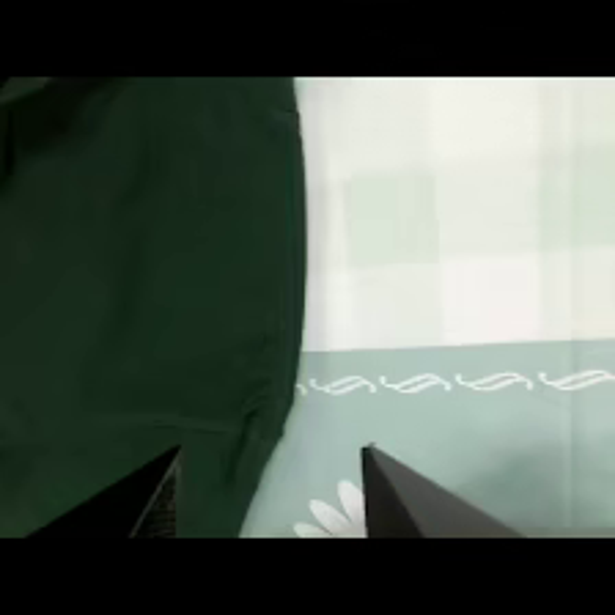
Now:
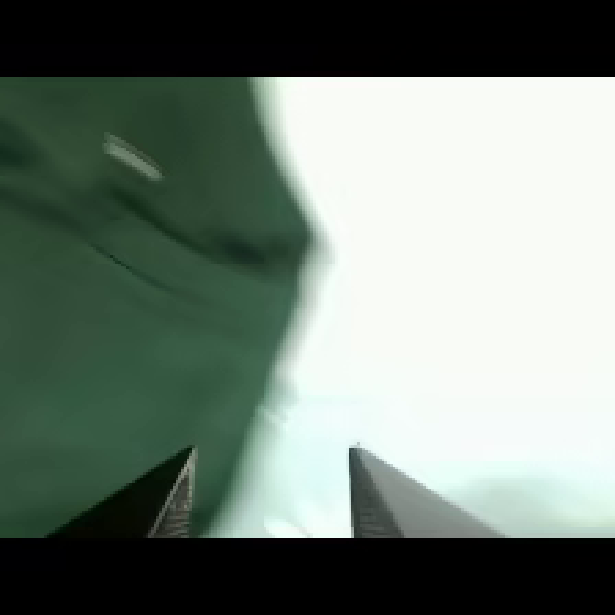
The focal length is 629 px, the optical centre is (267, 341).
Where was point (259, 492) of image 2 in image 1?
[283, 455]
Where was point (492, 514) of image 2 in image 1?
[522, 498]
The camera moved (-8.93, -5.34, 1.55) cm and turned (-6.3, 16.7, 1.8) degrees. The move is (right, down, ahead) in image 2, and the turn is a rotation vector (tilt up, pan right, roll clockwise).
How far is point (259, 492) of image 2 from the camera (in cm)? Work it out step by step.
In image 1: (283, 455)
Lens distortion: small
Without the rotation = (283, 455) rotated by (6.3, -16.7, -1.8) degrees = (99, 389)
Parallax in x = 99 - 259 = -160 px
Pixels from centre = 99 - 267 = -168 px
Depth = (focal length * move right - pixels from centre * move ahead) / parallax = (629 * (-8.93) - (-168) * 1.55) / (-160) = (-5616.97 - (-260.4)) / (-160) = -5356.57 / (-160) = 33.5 cm
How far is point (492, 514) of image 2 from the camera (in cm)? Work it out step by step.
In image 1: (522, 498)
Lens distortion: small
Without the rotation = (522, 498) rotated by (6.3, -16.7, -1.8) degrees = (326, 413)
Parallax in x = 326 - 492 = -166 px
Pixels from centre = 326 - 267 = 59 px
Depth = (focal length * move right - pixels from centre * move ahead) / parallax = (629 * (-8.93) - 59 * 1.55) / (-166) = (-5616.97 - 91.45) / (-166) = -5708.42 / (-166) = 34.4 cm
